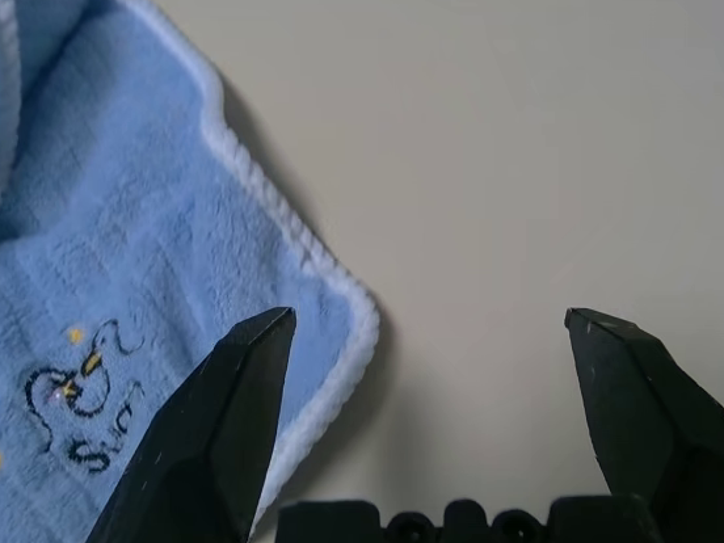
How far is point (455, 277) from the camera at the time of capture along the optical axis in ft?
0.67

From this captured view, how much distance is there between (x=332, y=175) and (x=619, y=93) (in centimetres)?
13.8

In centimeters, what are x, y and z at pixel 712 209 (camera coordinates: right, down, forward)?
(14.4, -2.6, 20.6)

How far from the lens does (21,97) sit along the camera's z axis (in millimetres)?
236

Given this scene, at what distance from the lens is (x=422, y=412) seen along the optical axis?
18.5cm

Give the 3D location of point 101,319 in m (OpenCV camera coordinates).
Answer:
(-0.102, 0.019, 0.203)

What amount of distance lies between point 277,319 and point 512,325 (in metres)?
0.11

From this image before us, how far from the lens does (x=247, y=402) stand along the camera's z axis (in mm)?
96

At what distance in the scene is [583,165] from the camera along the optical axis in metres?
0.22

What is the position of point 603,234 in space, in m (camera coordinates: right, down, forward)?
(0.098, -0.015, 0.206)

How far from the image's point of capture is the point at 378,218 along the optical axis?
22.1 cm

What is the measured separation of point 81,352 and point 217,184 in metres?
0.09

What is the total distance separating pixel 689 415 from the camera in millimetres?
80

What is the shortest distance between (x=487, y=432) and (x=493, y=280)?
0.193 feet

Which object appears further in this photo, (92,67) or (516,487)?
(92,67)

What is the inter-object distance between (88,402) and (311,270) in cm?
9.6

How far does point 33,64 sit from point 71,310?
4.65 inches

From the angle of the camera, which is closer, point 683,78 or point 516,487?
point 516,487

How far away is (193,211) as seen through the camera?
0.717ft

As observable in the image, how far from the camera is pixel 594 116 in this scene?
232mm
